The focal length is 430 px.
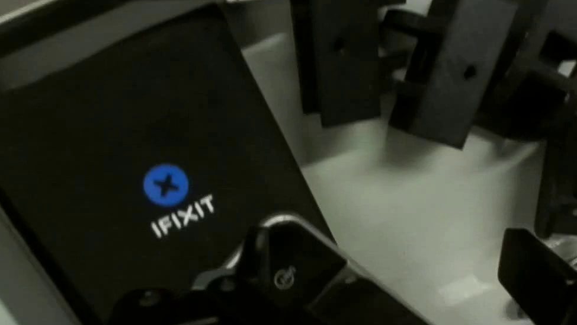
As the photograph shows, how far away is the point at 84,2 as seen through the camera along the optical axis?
0.22 metres

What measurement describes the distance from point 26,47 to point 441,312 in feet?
0.94

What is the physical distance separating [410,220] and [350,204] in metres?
0.04

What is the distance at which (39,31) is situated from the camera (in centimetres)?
22.4

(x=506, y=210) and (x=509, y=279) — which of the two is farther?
(x=506, y=210)

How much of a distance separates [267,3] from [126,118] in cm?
9.4

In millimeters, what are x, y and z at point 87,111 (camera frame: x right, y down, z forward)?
(-90, -23, 200)

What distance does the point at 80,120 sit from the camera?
0.658 feet

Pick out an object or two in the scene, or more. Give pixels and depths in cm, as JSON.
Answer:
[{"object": "black IFIXIT box", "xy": [101, 144], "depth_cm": 20.4}]

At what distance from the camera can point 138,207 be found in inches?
8.35

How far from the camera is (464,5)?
205 millimetres

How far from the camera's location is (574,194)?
0.23m

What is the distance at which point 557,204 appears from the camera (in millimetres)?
230

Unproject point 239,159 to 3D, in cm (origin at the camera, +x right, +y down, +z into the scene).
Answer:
(-2.4, -0.1, 21.9)

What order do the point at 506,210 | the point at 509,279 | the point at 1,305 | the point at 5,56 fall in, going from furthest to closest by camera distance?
the point at 506,210, the point at 5,56, the point at 1,305, the point at 509,279

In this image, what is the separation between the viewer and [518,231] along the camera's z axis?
0.478 feet

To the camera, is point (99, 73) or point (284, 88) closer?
point (99, 73)

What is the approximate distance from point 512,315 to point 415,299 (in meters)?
0.07
